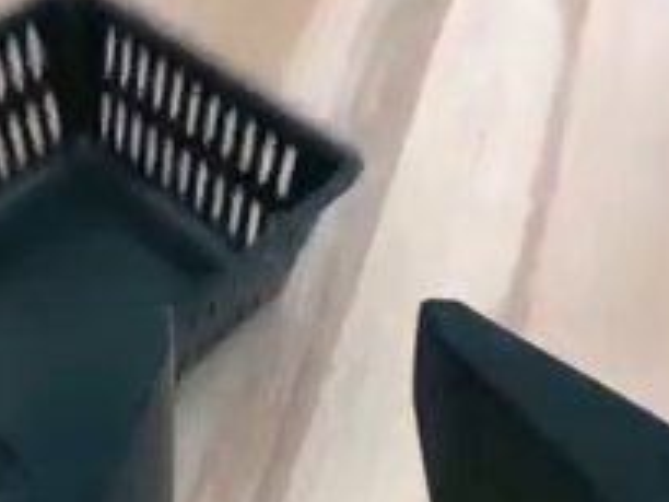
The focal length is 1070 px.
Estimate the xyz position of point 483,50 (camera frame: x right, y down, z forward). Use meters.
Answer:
(0.050, -0.069, 0.371)

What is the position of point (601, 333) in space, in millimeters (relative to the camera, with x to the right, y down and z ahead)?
(70, 21, 302)

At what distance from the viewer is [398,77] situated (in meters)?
0.36

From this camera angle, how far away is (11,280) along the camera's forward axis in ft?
0.96

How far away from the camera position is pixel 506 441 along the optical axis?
8.3 cm

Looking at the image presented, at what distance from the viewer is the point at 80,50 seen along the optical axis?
1.001 feet

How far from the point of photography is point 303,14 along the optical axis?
1.238 feet

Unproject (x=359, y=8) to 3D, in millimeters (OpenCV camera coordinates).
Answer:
(8, -87, 380)

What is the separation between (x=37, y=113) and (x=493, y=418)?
0.25 m

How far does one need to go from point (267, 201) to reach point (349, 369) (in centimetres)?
4.9

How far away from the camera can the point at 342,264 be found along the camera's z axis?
31.0 centimetres

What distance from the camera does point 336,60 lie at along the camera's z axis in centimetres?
36.3

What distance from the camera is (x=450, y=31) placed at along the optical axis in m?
0.38

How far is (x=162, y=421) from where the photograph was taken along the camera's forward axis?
0.285 ft

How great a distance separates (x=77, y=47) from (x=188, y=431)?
117mm
